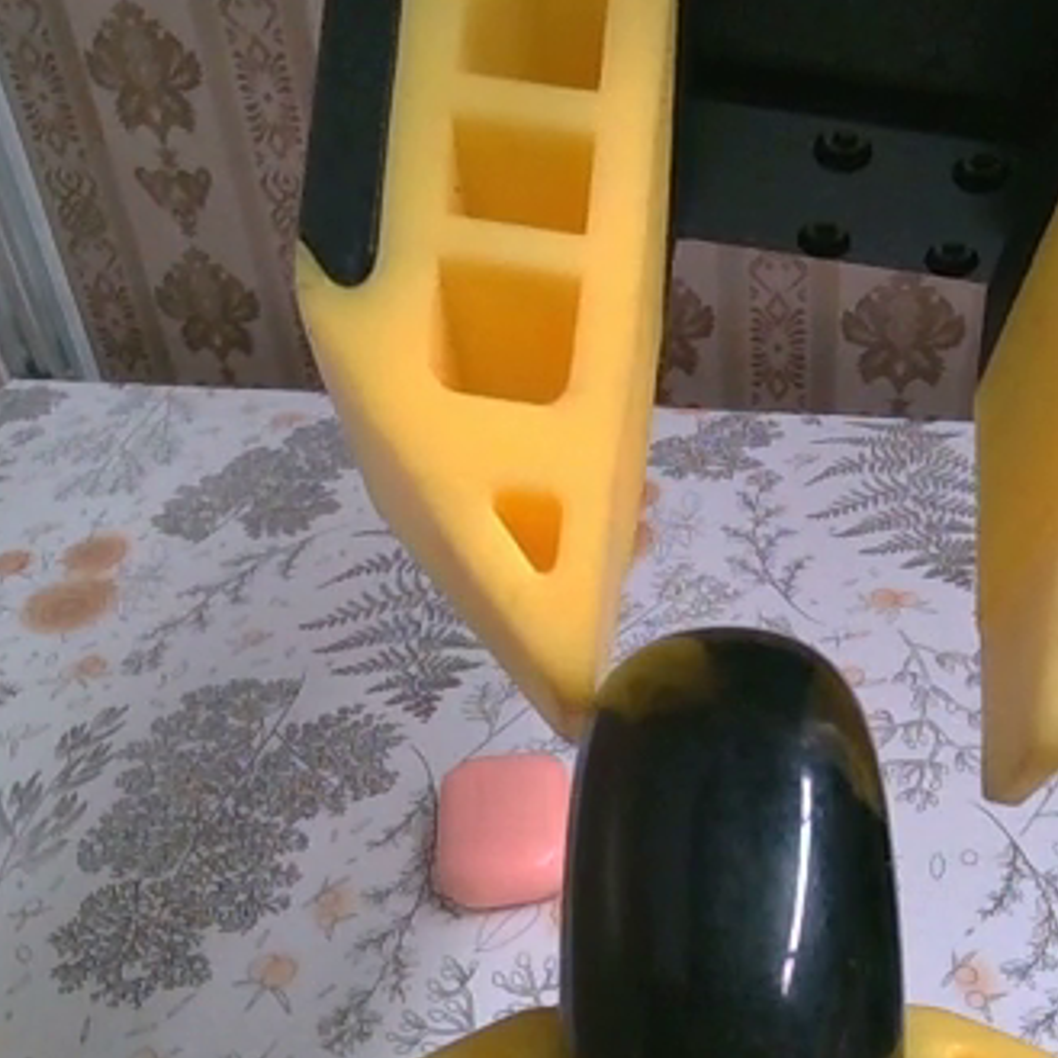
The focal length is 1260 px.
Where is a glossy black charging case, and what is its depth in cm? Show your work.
Pixel: (731, 902)
Edge pixels: (561, 1008), (902, 1008)
Apparent span = 902 - 561 = 341 px
Real span ≈ 1.9 cm
Distance from the camera = focal length · real span / apparent span = 1260 · 1.9 / 341 = 7.0 cm
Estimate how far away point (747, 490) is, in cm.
60.8
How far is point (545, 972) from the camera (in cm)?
37.9
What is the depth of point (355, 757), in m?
0.461
